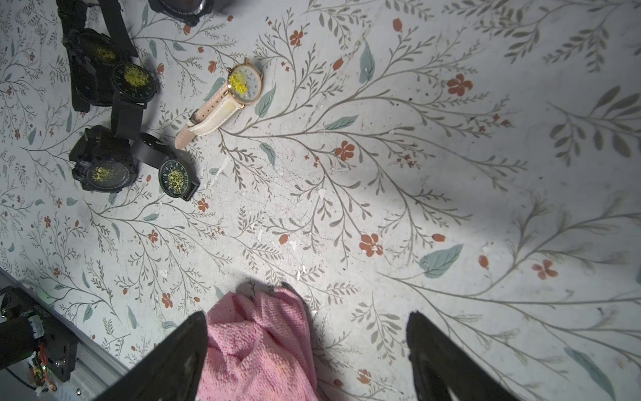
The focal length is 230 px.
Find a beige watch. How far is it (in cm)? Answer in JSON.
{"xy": [239, 94], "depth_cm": 20.6}
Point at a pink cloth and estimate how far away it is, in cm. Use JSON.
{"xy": [259, 364], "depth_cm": 17.8}
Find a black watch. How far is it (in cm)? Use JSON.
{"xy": [179, 181], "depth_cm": 24.3}
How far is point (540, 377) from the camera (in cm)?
14.9
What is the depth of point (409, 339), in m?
0.095
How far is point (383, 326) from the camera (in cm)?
18.4
